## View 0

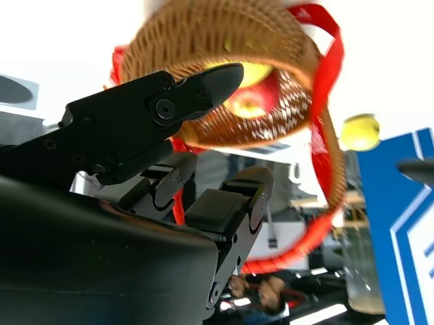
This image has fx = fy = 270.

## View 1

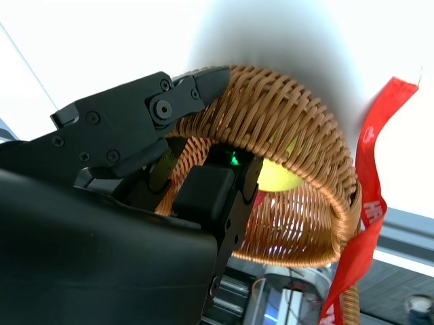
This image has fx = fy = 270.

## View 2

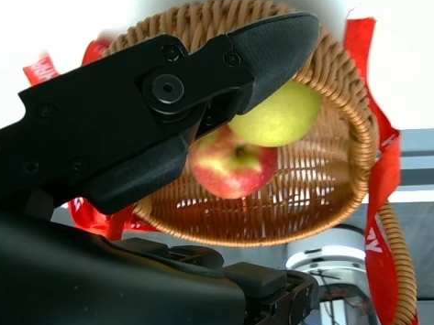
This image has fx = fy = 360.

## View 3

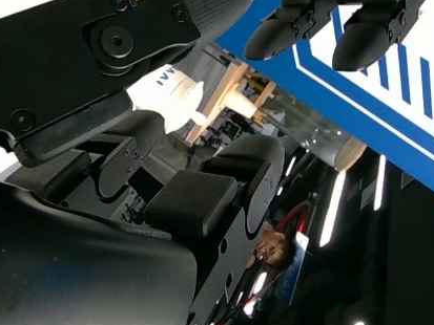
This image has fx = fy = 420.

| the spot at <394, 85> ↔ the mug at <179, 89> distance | 0.739 m. |
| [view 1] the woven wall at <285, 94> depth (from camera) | 0.128 m. |
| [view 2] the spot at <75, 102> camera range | 0.077 m. |
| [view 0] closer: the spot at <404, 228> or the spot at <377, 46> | The spot at <377, 46>. |
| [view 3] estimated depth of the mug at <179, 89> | 0.617 m. |
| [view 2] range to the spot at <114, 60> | 0.084 m. |
